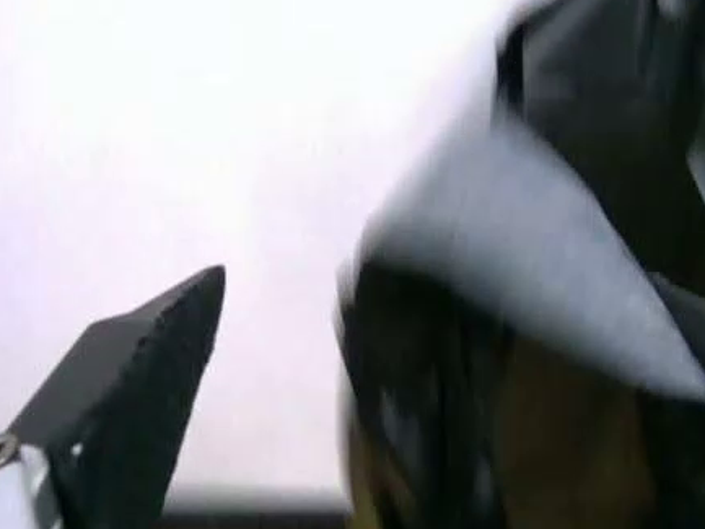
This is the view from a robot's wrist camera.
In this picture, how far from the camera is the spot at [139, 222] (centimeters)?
44.9 centimeters from the camera.
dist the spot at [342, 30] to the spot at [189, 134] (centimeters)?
Around 13.5 centimeters, point to point.
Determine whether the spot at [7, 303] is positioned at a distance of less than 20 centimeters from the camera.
No
